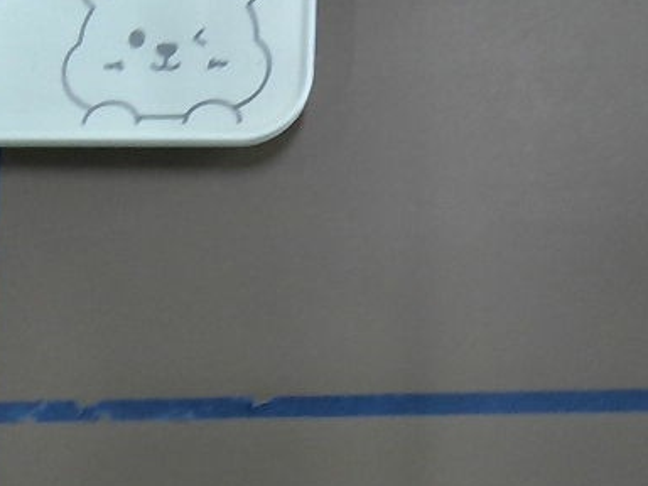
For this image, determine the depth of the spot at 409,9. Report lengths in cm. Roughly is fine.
In this image, the depth of the spot at 409,9 is roughly 39 cm.
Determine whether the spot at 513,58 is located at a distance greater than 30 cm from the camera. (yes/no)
yes
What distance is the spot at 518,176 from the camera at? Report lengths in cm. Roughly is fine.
The spot at 518,176 appears at a camera distance of 37 cm.
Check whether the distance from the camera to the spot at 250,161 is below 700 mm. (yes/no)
yes
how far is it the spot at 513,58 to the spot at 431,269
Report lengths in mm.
The direct distance between the spot at 513,58 and the spot at 431,269 works out to 110 mm.
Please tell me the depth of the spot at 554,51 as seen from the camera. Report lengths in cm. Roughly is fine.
The z-distance from the camera to the spot at 554,51 is 38 cm.
